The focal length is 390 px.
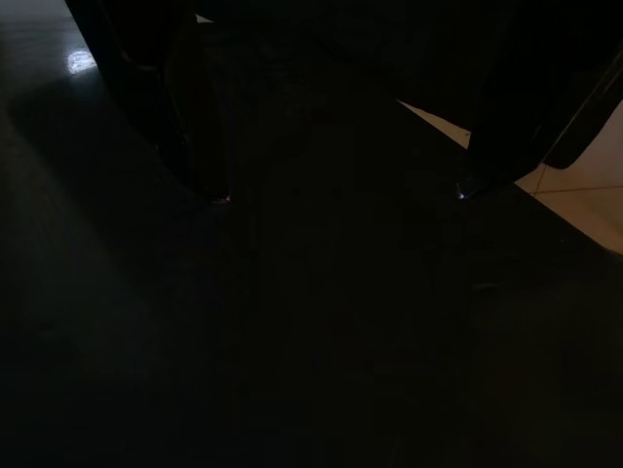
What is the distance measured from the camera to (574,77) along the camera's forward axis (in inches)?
2.70

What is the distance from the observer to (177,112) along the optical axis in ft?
0.241

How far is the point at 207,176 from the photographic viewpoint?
0.304 ft

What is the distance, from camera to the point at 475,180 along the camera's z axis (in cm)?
9.9
